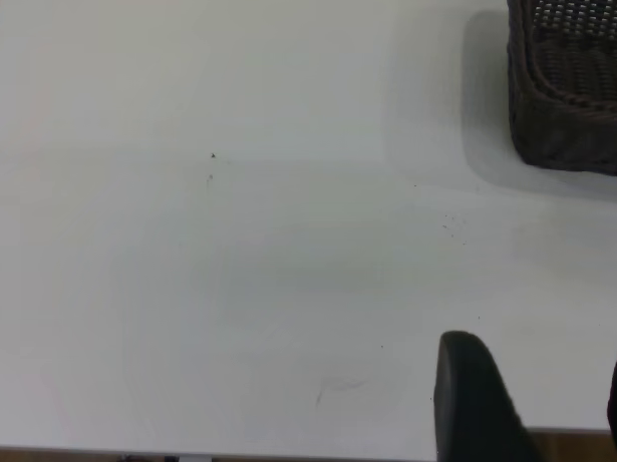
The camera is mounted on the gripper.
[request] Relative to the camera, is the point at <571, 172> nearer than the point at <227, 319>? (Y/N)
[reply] N.
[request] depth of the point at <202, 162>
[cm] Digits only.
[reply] 50.3
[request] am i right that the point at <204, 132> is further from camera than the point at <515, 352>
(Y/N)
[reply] Y.
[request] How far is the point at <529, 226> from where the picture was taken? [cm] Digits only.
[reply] 48.9
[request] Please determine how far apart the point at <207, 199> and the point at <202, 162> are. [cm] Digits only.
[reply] 3.5
